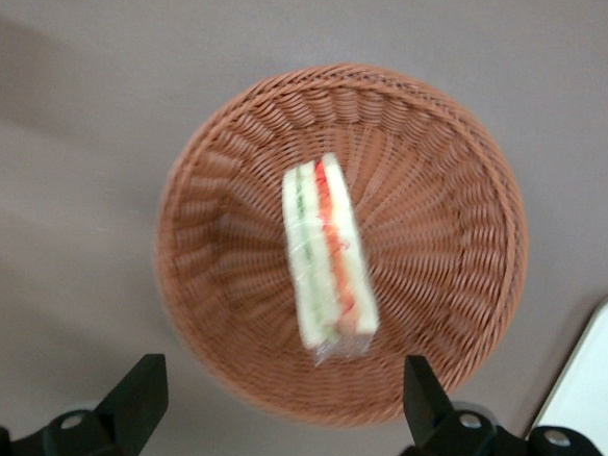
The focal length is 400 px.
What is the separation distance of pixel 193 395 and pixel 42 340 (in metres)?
0.16

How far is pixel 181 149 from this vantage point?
1.208 ft

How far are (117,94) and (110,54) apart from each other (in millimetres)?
33

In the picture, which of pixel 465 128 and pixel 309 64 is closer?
pixel 465 128

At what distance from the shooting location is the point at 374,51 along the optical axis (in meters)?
0.34

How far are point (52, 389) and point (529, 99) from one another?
534 millimetres

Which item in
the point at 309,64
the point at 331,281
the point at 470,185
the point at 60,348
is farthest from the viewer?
the point at 60,348

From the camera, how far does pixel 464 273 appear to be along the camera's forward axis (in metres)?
0.35

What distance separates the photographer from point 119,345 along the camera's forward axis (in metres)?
0.41

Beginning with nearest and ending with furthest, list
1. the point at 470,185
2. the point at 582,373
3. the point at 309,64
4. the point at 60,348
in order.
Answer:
the point at 470,185, the point at 309,64, the point at 582,373, the point at 60,348

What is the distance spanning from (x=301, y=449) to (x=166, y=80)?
0.38m

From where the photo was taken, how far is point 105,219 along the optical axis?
0.38 metres

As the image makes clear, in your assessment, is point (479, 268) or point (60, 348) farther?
point (60, 348)

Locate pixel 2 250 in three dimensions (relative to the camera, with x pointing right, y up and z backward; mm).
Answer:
(-289, -22, -396)

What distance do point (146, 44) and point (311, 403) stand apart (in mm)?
345

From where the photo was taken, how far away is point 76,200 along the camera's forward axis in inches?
15.08

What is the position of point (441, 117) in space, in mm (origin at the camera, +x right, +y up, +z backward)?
(102, 82, -295)

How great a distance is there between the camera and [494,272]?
0.32 m

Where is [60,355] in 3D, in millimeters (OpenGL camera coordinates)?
(-244, -128, -411)

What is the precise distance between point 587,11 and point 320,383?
0.39m

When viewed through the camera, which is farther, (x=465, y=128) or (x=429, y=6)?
(x=429, y=6)

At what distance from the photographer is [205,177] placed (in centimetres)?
33.7

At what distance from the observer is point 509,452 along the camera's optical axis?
97 millimetres
